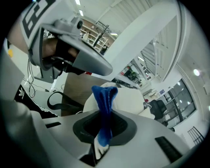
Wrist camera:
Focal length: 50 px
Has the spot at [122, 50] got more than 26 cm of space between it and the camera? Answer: yep
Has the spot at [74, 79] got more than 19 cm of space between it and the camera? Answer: yep
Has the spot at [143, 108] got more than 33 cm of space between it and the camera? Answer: nope
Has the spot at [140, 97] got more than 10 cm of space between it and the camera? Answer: yep
